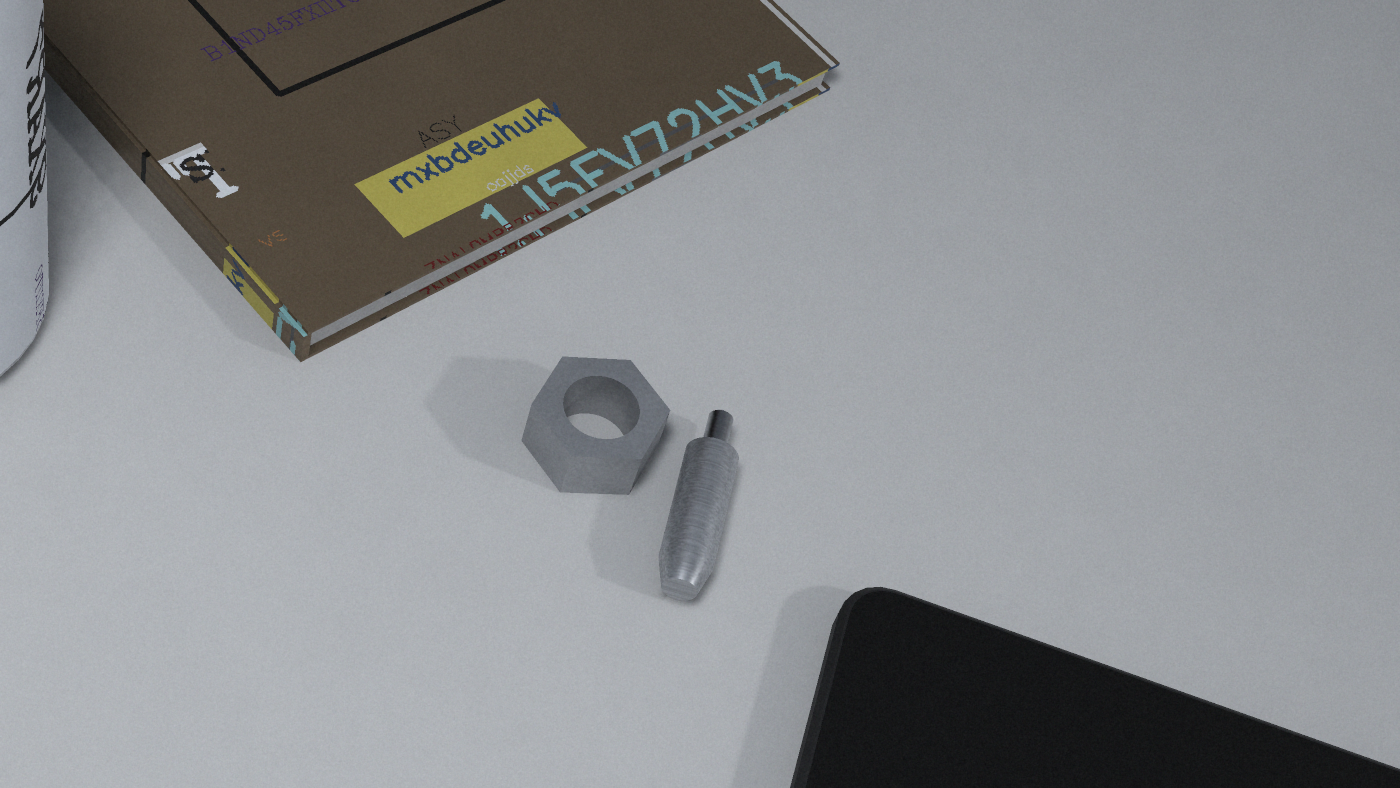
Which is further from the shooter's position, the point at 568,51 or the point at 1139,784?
the point at 568,51

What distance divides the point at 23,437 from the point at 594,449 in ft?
0.373

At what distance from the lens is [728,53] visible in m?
0.520

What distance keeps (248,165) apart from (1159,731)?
0.750 feet

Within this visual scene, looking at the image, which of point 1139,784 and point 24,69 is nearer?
point 24,69

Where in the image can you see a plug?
(698, 509)

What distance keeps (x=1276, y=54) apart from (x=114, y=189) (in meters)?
0.316

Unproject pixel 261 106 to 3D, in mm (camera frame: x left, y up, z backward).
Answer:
(98, 65, -474)

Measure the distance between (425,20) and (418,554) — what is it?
0.144 m

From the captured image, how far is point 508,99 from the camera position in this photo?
0.493m

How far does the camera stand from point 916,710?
421 mm

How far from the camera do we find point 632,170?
1.608 feet

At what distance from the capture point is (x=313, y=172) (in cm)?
46.6

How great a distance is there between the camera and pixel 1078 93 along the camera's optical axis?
55.6 cm

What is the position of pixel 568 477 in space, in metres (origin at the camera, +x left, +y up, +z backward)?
(0.027, -0.017, -0.438)

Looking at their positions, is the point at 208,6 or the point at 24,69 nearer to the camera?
the point at 24,69

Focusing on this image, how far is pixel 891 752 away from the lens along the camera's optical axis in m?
0.414

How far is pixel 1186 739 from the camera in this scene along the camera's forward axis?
43.1cm
